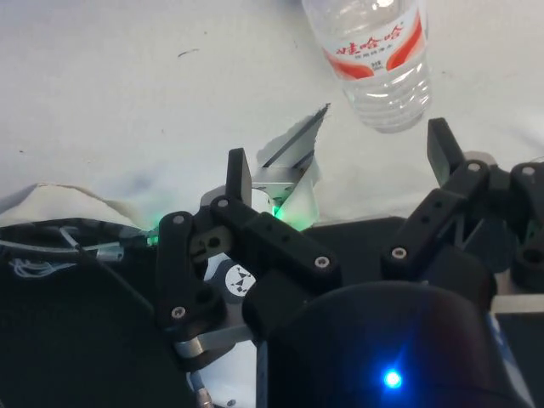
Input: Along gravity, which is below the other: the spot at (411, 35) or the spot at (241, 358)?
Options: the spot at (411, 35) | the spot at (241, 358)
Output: the spot at (411, 35)
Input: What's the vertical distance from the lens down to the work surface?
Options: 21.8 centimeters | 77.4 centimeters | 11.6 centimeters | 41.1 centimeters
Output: 21.8 centimeters
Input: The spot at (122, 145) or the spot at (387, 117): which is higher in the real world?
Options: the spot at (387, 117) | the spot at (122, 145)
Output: the spot at (387, 117)
